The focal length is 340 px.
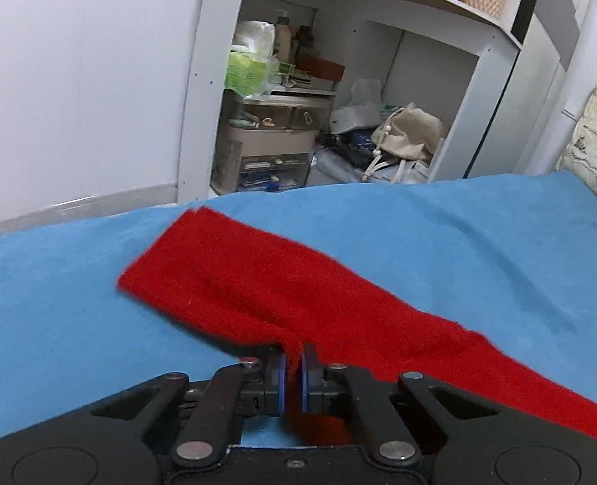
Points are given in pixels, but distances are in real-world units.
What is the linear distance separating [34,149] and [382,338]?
892 millimetres

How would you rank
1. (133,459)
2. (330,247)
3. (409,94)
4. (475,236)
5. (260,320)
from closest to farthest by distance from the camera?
(133,459), (260,320), (330,247), (475,236), (409,94)

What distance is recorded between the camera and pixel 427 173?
0.754 meters

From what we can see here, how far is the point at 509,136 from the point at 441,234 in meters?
1.059

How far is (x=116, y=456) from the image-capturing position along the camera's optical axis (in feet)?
0.161

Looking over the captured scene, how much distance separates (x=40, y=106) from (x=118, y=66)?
219mm

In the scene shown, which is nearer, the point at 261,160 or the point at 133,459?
the point at 133,459

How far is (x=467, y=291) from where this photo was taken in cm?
23.4

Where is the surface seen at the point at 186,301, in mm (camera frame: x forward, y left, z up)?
(158, 55, -28)

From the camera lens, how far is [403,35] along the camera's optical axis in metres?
0.840

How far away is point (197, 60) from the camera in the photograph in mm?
702

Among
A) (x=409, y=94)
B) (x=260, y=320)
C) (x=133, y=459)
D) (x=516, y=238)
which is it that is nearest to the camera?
(x=133, y=459)

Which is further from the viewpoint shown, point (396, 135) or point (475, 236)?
point (396, 135)

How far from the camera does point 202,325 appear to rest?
15.1 cm

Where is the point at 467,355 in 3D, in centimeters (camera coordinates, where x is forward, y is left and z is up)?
(16.6, -9.5, -6.1)

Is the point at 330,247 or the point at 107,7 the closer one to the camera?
the point at 330,247

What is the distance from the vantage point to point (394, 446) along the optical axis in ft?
0.189

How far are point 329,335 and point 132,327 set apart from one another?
3.77 inches

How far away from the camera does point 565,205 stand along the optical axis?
0.619 meters

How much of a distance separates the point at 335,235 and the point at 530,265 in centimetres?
23.8

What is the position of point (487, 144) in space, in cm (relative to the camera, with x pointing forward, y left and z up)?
(93.5, -59.9, 32.4)

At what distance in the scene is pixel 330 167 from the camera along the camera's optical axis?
0.879 metres

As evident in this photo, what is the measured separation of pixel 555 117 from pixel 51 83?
6.472 ft
